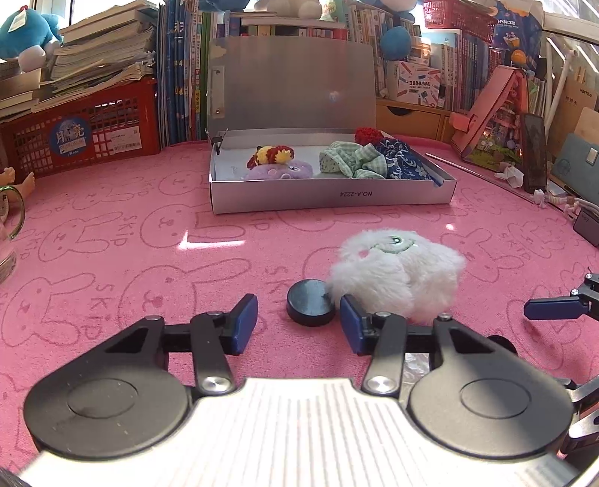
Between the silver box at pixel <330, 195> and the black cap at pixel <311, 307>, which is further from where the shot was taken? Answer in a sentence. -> Out of the black cap at pixel <311, 307> and the silver box at pixel <330, 195>, the one further from the camera is the silver box.
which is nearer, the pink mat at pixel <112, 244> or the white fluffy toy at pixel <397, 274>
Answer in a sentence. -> Between the pink mat at pixel <112, 244> and the white fluffy toy at pixel <397, 274>, the one closer to the camera is the white fluffy toy.
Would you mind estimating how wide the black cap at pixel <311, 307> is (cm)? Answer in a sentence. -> A gripper closing on the black cap at pixel <311, 307> needs an opening of about 2.9 cm.
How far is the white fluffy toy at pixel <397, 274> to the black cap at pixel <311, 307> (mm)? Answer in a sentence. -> The real-world distance between the white fluffy toy at pixel <397, 274> and the black cap at pixel <311, 307> is approximately 57 mm.
